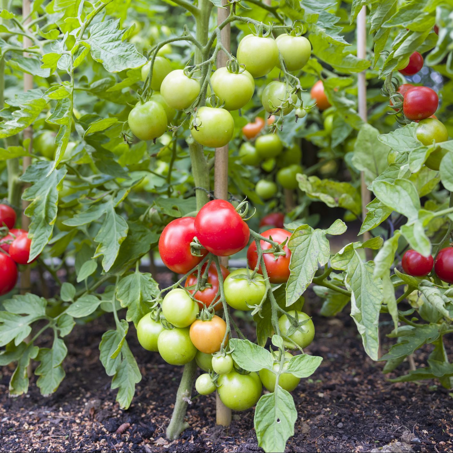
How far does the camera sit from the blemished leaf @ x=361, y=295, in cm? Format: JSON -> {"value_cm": 76.4}
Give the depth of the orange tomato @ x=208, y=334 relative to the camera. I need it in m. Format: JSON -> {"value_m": 0.786}
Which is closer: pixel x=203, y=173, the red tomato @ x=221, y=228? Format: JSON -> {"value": "red tomato @ x=221, y=228"}
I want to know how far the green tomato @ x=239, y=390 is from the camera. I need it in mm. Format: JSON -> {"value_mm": 788}
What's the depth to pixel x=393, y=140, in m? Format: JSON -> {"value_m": 0.793}
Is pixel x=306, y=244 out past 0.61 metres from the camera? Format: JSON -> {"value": true}
